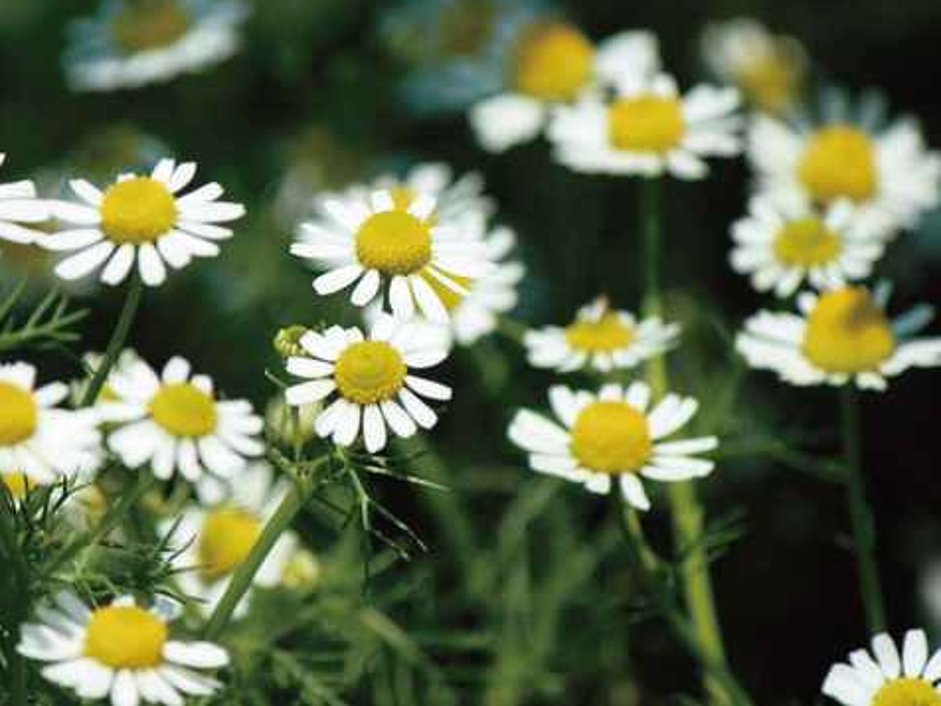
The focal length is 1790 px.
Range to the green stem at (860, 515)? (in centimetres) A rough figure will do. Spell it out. Twenty-one centimetres
